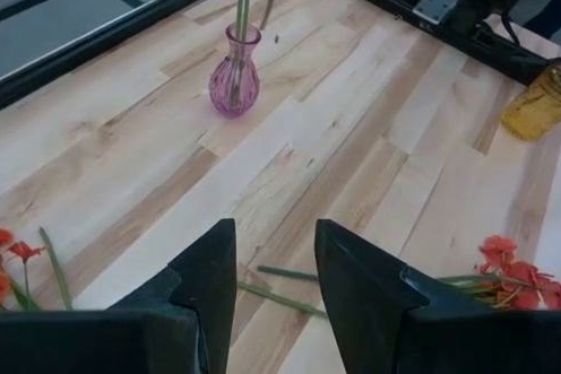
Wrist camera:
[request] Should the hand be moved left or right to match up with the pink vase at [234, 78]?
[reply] My answer: left.
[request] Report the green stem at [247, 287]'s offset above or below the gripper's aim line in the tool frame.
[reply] Go 16.5 cm down.
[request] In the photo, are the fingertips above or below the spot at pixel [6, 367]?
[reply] In the photo, the fingertips are above the spot at pixel [6, 367].
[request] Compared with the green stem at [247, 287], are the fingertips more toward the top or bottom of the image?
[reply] The fingertips are closer to the top edge than the green stem at [247, 287].
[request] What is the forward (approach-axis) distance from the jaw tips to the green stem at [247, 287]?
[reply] I'd say 19.4 cm.
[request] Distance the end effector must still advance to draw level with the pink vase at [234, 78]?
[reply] Roughly 33.1 cm ahead of the tips.
